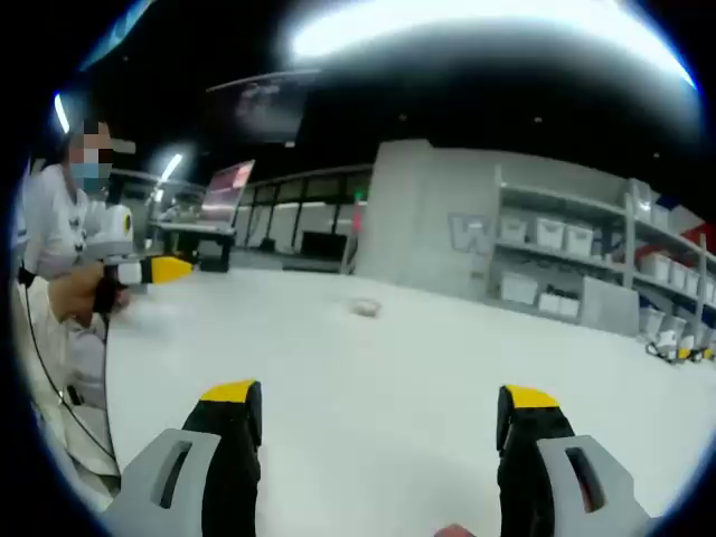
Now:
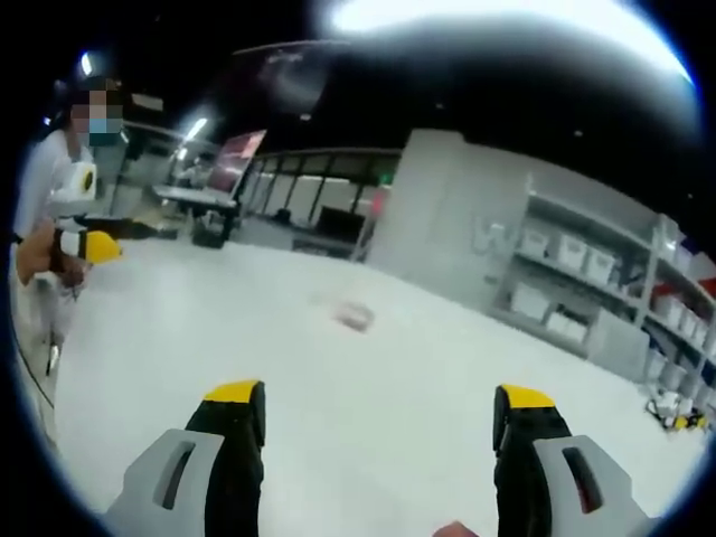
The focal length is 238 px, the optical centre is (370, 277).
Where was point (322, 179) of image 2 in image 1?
[299, 205]
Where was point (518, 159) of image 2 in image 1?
[485, 155]
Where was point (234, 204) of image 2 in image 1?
[233, 231]
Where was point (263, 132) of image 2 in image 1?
[252, 162]
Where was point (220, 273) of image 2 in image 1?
[236, 289]
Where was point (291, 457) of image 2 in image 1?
[351, 391]
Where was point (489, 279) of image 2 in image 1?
[475, 274]
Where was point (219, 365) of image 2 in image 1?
[268, 345]
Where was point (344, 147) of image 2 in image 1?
[315, 170]
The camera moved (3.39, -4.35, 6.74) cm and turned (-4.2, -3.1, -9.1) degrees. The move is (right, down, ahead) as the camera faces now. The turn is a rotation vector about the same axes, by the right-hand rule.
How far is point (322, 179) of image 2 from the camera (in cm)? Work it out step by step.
In image 1: (299, 205)
Lens distortion: too large to triangulate
Depth by eye ~ 435.2 cm
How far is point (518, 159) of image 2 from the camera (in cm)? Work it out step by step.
In image 1: (485, 155)
Lens distortion: too large to triangulate
Depth by eye ~ 240.2 cm
